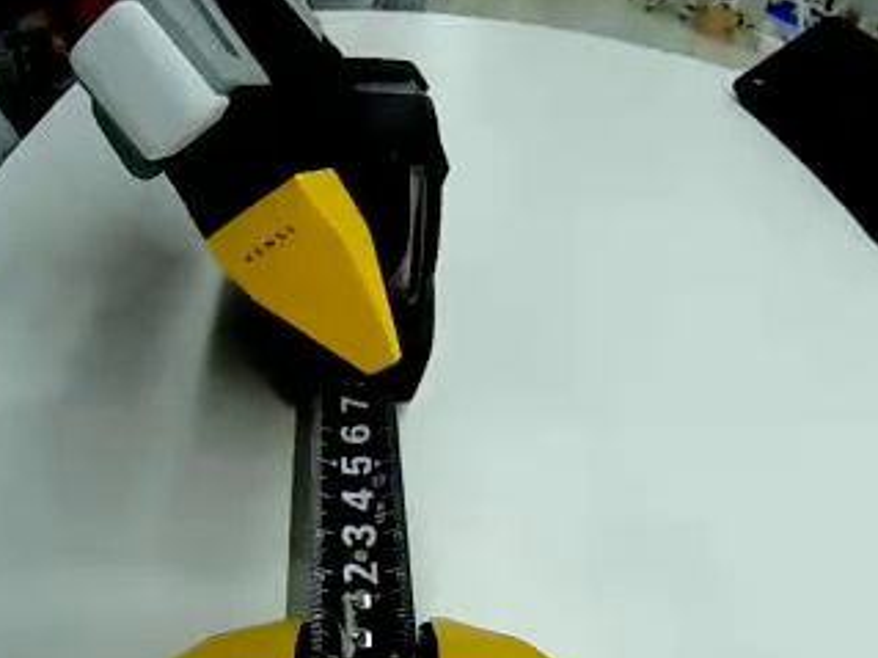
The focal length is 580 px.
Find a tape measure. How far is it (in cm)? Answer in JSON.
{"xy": [356, 596], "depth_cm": 11.8}
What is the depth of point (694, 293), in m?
0.230
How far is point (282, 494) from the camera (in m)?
0.160
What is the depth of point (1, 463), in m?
0.158
